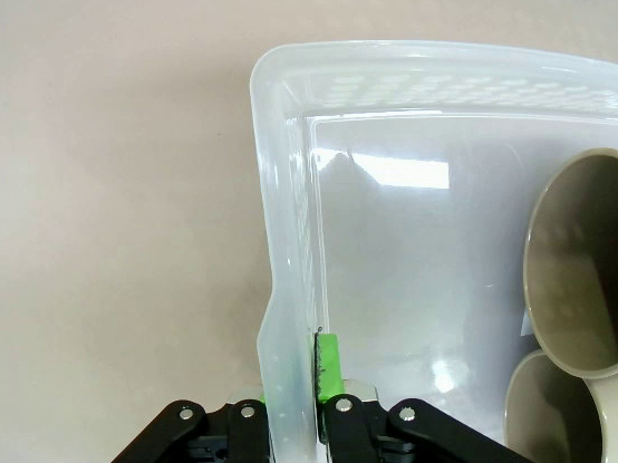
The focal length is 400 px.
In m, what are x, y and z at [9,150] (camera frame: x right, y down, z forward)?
(-0.172, -0.050, 0.185)

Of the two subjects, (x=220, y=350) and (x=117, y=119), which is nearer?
(x=117, y=119)

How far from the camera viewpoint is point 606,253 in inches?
6.39

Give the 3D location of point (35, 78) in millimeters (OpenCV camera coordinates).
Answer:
(-148, -86, 174)

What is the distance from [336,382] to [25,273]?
0.205 m

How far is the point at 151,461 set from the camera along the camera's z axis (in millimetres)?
79

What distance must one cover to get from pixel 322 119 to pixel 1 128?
185mm

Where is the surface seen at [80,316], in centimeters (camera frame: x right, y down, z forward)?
(-13.6, 4.9, 21.1)

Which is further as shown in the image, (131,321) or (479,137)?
(131,321)

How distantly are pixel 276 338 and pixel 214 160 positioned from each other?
4.09 inches

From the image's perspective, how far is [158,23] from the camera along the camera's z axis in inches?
6.58

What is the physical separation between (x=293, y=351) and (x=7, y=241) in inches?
8.06

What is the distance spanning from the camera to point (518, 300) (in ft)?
0.638

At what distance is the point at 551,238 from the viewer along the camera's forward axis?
0.544 feet

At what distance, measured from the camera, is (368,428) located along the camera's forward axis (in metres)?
0.094

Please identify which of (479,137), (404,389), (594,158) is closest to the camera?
(594,158)

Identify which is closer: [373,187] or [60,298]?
[373,187]

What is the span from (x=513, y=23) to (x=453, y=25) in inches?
1.27

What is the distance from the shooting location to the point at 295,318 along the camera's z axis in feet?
0.372

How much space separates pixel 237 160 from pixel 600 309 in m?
0.191

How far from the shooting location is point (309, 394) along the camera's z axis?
0.114 metres

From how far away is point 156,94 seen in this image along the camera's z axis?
0.176 m

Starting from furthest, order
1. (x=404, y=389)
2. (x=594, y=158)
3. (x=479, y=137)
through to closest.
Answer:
(x=404, y=389)
(x=479, y=137)
(x=594, y=158)
